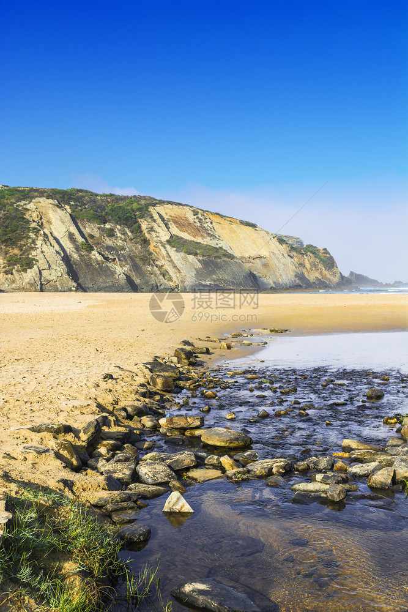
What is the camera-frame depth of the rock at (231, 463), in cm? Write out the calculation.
Edge pixels: (225, 470), (240, 465)
Physical size across the view ≈ 24.0 cm
Apparent size = √((240 - 225)² + (470 - 465)²) = 16 px
Focal length ≈ 380 px
Depth = focal length · physical size / apparent size = 380 · 24.0 / 16 = 570.0 cm
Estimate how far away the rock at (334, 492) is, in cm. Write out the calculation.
Edge pixels: (326, 492), (345, 493)
Physical size across the view ≈ 24.8 cm
Apparent size = √((345 - 326)² + (493 - 492)²) = 19 px
Depth = focal length · physical size / apparent size = 380 · 24.8 / 19 = 496.0 cm
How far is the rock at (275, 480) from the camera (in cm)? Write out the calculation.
Edge pixels: (265, 481), (285, 481)
Physical size across the view ≈ 28.7 cm
Apparent size = 285 - 265 = 20 px
Depth = focal length · physical size / apparent size = 380 · 28.7 / 20 = 545.3 cm
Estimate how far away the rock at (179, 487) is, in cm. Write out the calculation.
Edge pixels: (171, 480), (183, 493)
Physical size across the view ≈ 24.7 cm
Apparent size = √((183 - 171)² + (493 - 480)²) = 18 px
Depth = focal length · physical size / apparent size = 380 · 24.7 / 18 = 521.4 cm
